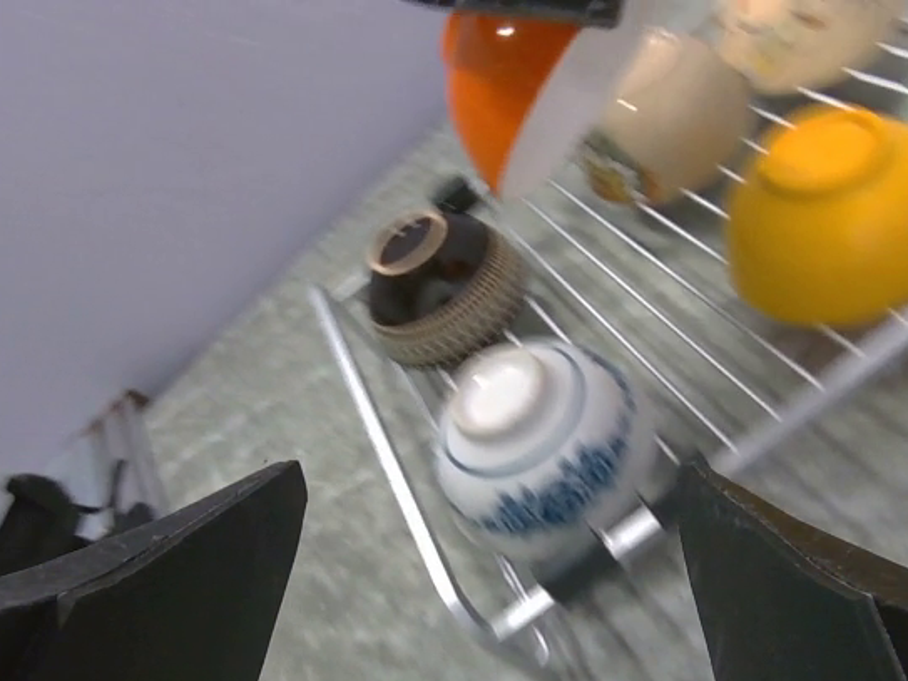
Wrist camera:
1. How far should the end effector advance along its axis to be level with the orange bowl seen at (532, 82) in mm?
144
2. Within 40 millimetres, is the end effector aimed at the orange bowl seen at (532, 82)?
Yes.
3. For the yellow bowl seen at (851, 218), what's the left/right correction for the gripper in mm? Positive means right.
150
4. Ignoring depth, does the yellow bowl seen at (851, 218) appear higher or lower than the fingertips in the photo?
Higher.
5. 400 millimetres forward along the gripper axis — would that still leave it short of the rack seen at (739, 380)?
No.
